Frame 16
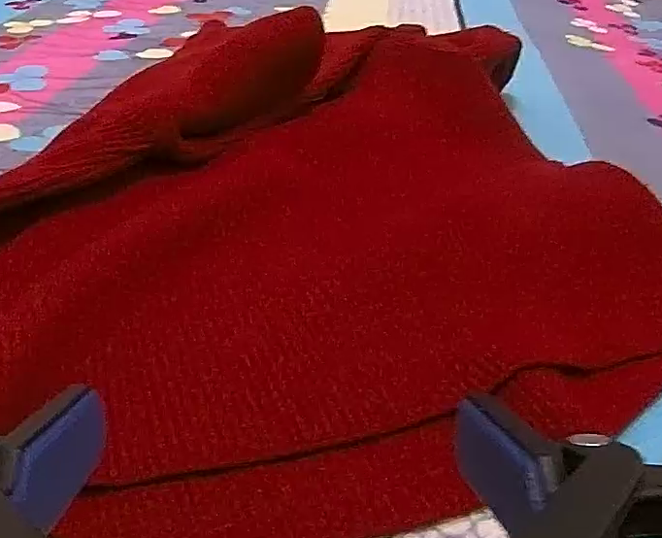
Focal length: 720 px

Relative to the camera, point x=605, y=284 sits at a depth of 42 cm.
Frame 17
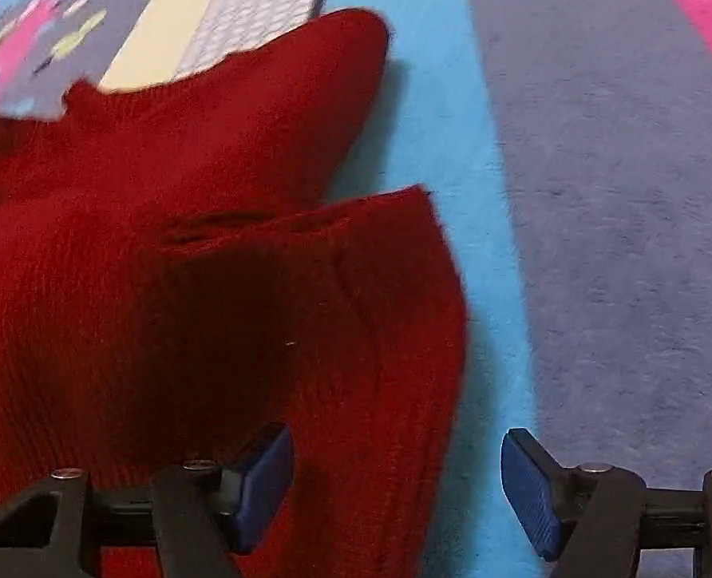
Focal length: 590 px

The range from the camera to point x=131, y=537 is 9 cm.
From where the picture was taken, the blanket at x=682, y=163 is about 22 cm away.
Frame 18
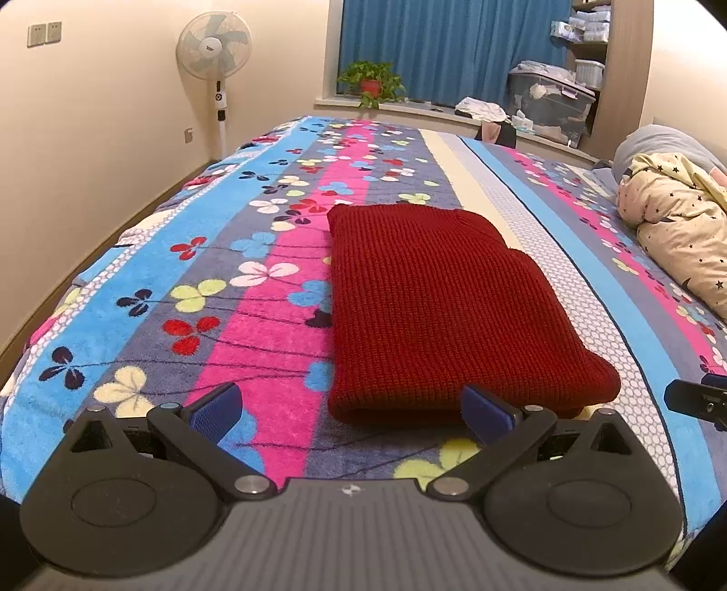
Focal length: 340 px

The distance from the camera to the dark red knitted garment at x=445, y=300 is 29 cm.
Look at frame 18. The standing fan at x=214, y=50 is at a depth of 135 cm.
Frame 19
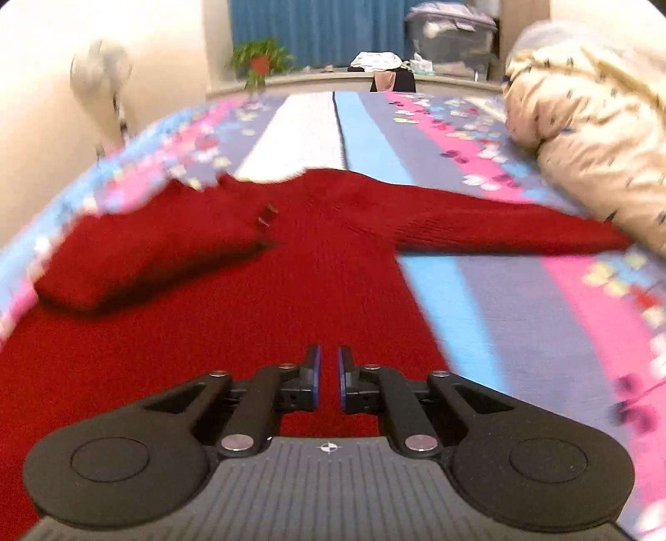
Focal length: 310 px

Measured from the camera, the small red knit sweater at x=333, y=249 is 32 cm away.
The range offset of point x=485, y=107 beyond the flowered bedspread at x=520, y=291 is 80 cm.
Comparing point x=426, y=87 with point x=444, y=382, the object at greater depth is point x=426, y=87.
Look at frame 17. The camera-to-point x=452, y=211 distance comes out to 25 cm.
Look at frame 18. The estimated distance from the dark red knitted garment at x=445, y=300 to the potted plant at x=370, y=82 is 216 cm.
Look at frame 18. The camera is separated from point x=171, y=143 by 159 cm.
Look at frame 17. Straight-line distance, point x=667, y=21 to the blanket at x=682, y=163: 12 cm.
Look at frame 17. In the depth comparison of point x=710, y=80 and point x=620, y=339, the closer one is point x=620, y=339.
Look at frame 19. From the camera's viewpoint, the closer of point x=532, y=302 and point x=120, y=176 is point x=532, y=302.
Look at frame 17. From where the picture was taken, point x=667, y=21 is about 28 cm away.
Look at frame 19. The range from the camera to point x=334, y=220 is 36 cm.
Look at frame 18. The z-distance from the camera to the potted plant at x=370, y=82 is 189 cm.
